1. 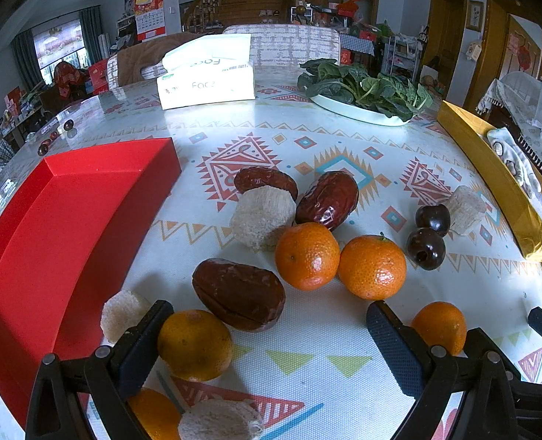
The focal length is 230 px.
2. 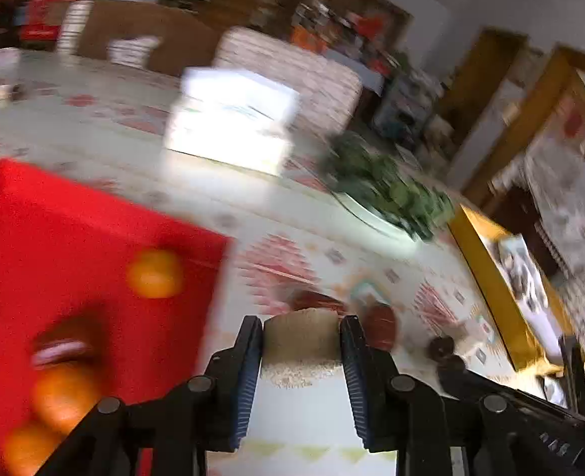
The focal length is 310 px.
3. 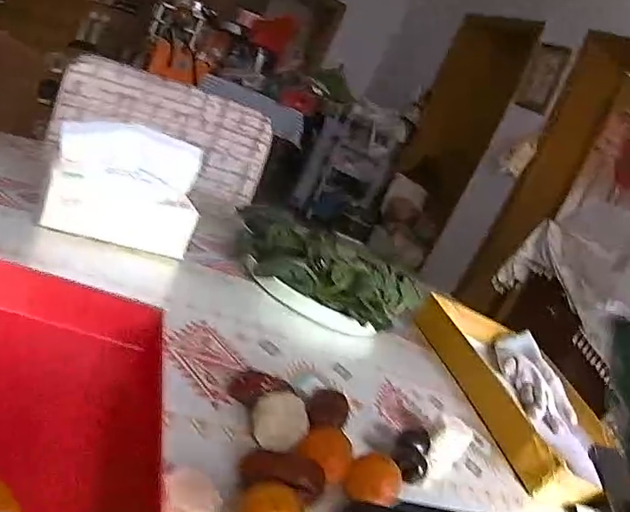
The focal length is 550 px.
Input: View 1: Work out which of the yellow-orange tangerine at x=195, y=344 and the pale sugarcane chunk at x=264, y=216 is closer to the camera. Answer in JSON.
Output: {"value": "yellow-orange tangerine"}
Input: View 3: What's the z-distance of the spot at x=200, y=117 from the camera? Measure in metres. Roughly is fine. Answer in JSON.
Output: {"value_m": 0.98}
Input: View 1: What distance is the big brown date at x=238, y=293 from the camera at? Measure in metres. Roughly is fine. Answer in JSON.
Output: {"value_m": 0.09}
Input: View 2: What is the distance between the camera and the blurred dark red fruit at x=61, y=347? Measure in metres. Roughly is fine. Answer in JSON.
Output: {"value_m": 0.12}
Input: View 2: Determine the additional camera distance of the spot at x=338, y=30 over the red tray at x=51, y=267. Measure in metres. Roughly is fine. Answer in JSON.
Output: {"value_m": 2.25}
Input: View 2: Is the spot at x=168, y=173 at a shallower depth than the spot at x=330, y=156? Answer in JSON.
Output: {"value": true}
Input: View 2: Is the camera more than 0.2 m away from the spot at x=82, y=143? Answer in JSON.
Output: {"value": true}
